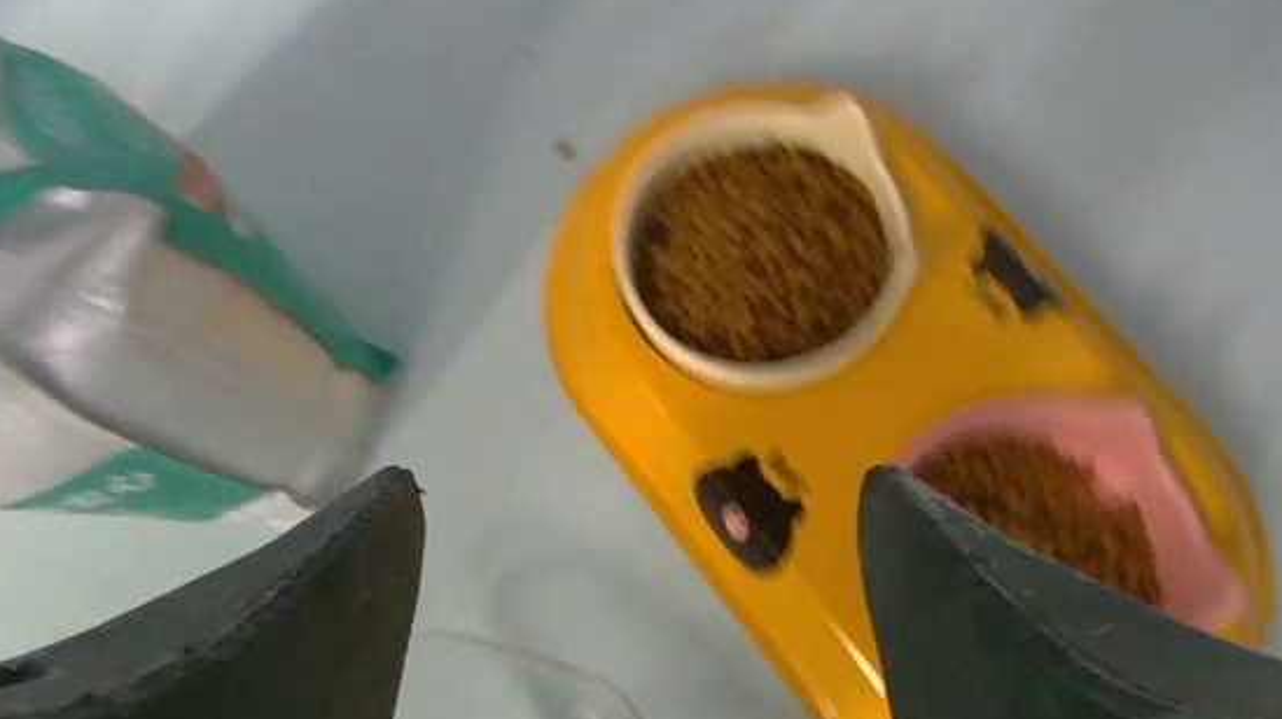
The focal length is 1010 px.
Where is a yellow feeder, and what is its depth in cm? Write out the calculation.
Position in the image: (979, 351)
Opposite edges: (706, 574), (1072, 292)
Size in the image = sqrt((1072 - 706)^2 + (574 - 292)^2) = 462 px
Real size ≈ 20.0 cm
Depth = focal length * real size / size in the image = 1010 * 20.0 / 462 = 43.7 cm
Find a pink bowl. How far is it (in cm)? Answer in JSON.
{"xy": [1103, 433], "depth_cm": 39.9}
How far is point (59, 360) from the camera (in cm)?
31.7
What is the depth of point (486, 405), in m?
0.49
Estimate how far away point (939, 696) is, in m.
0.11
